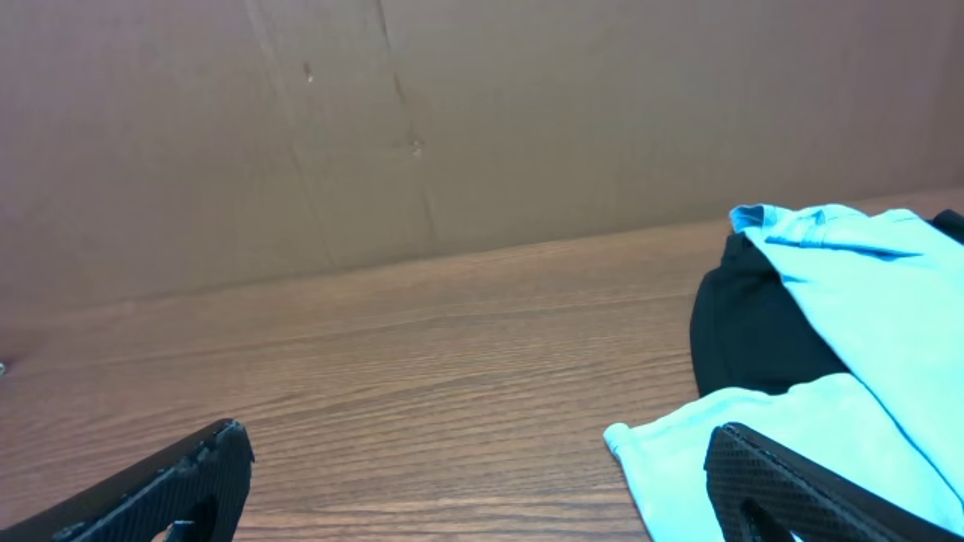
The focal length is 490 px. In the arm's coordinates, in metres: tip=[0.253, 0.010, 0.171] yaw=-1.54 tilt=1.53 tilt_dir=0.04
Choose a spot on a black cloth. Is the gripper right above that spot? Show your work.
Black cloth: at (761, 353)
Going straight down, the gripper lands: below the image
Offset right in the image ≈ 0.184 m
Offset up in the image ≈ 0.230 m
Image right, in the arm's axes = (cos(yaw), sin(yaw)) = (cos(-1.54), sin(-1.54)) = (0.031, -1.000)
Image up, in the arm's axes = (-sin(yaw), cos(yaw)) = (1.000, 0.031)
Move = offset right × image right + offset up × image up = 0.184 × (0.031, -1.000) + 0.230 × (1.000, 0.031) = (0.236, -0.177) m
Target = tip + move = (0.253, 0.010) + (0.236, -0.177) = (0.489, -0.167) m
Distance to move = √(0.236² + (-0.177)²) = 0.295 m
Lined up (within 0.02 m)? 0.295 ≥ 0.02, so no
